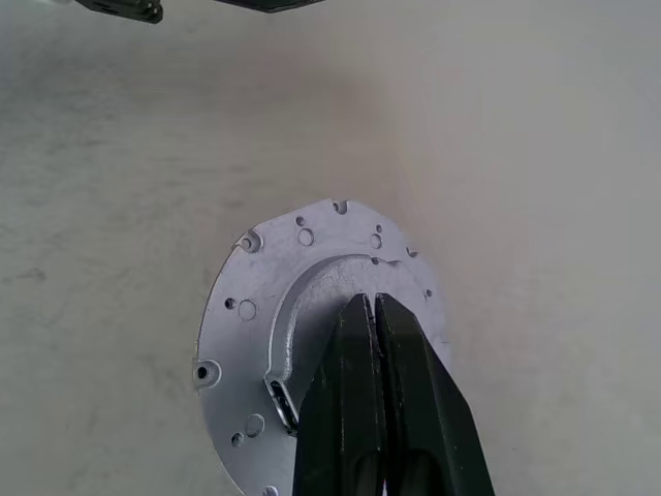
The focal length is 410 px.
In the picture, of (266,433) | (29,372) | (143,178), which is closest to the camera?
(266,433)

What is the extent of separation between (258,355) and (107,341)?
0.087 metres

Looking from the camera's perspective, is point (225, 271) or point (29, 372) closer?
point (225, 271)

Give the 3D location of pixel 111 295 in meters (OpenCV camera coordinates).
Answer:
(-0.084, 0.019, 0.160)

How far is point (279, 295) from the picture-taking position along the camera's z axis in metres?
0.100

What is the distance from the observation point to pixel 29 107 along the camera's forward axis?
0.201 m

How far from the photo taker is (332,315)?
0.104m

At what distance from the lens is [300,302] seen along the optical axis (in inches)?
3.91

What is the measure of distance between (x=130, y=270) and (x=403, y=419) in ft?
0.453

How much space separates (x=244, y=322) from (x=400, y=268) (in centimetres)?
5.1

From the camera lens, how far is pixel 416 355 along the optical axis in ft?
0.247

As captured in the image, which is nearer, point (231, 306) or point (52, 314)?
point (231, 306)

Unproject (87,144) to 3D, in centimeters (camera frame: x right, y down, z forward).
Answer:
(-11.4, -4.9, 19.5)

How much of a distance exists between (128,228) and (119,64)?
0.107 m

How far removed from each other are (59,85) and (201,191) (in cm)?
10.1

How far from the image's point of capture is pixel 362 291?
4.37 inches

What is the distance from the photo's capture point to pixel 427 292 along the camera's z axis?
12.9 cm

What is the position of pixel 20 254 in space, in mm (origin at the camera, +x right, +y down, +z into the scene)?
(-123, 3, 164)

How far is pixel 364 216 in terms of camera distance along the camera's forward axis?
12.4 centimetres

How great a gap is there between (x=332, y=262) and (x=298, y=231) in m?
0.012

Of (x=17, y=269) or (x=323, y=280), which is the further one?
(x=17, y=269)

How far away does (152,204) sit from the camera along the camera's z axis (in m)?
0.184

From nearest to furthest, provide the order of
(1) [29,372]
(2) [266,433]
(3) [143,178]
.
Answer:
1. (2) [266,433]
2. (1) [29,372]
3. (3) [143,178]
